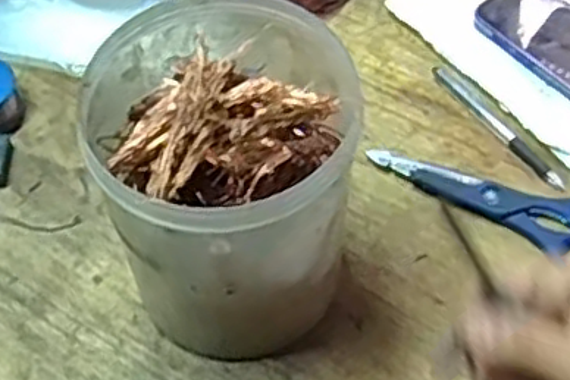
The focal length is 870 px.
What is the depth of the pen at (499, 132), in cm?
63.0
